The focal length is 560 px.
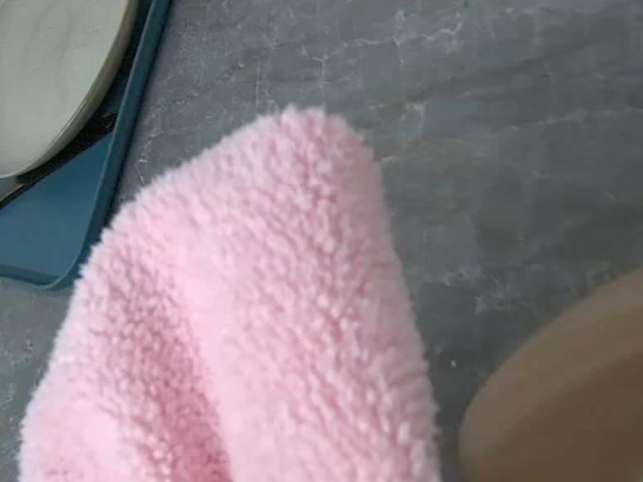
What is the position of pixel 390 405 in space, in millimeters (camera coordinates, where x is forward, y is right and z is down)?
(65, 9, 19)

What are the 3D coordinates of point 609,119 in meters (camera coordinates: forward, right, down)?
(0.214, 0.110, -0.042)

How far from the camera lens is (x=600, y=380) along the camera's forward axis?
0.139 m

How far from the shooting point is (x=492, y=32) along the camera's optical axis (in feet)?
0.849

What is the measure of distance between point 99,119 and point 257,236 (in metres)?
0.361

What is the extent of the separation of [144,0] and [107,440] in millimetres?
379

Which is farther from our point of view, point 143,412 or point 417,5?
point 417,5

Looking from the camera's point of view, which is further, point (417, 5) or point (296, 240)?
point (417, 5)

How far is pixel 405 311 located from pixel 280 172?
27 mm

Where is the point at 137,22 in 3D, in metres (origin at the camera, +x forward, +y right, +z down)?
(0.408, -0.120, -0.130)

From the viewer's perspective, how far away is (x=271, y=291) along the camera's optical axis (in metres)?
0.077

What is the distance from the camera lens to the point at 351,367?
0.069 metres

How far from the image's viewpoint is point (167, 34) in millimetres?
407

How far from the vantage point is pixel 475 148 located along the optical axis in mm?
243

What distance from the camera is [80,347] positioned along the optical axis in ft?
0.309

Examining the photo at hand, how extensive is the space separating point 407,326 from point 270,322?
0.019 m

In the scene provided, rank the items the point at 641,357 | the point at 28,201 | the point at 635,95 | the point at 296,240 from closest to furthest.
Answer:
the point at 296,240
the point at 641,357
the point at 635,95
the point at 28,201

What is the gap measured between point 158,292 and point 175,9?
359mm

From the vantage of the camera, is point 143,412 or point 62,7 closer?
point 143,412

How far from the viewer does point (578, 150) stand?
0.712 ft

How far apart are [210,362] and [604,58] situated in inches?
8.19

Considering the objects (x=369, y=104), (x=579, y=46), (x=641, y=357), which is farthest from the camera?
(x=369, y=104)

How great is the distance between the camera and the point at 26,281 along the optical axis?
1.327ft
